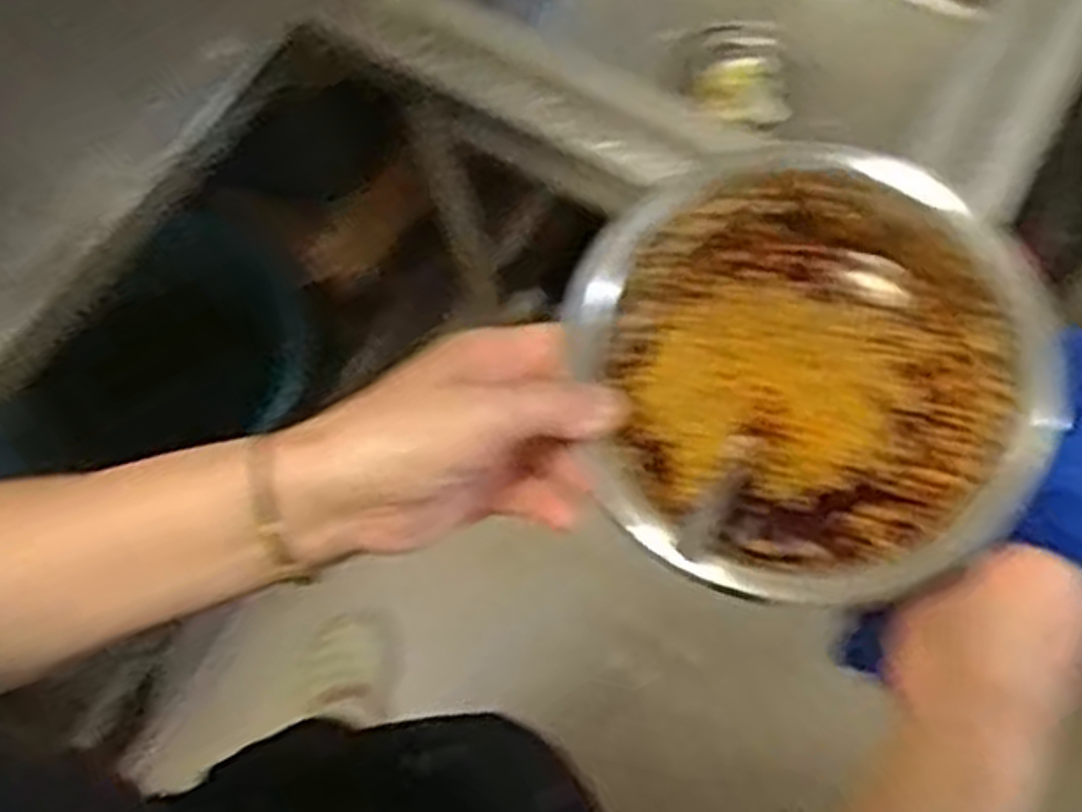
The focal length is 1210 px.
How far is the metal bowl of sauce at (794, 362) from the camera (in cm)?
46.6
